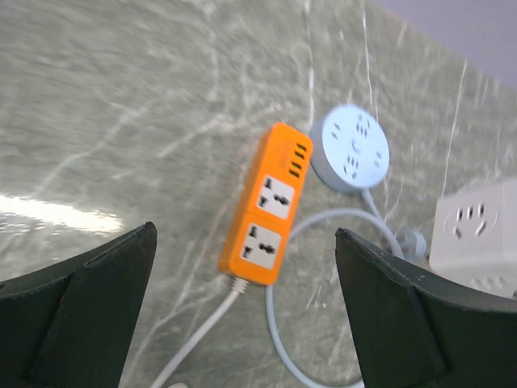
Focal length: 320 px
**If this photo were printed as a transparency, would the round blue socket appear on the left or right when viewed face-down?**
Left

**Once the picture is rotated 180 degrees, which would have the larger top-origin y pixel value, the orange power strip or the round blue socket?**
The round blue socket

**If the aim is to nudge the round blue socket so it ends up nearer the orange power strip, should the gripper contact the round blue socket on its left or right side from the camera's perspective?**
Right

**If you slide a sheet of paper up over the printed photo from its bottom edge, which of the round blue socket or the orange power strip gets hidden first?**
The orange power strip

